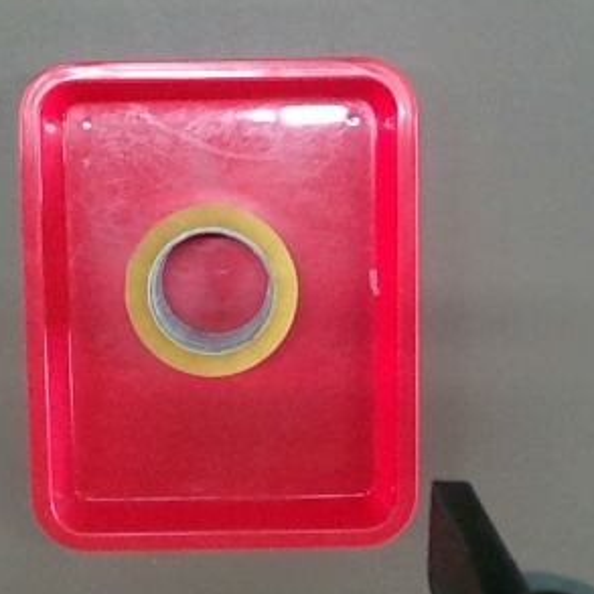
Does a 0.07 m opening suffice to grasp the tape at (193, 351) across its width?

No.

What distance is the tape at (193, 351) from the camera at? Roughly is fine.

0.51 m.

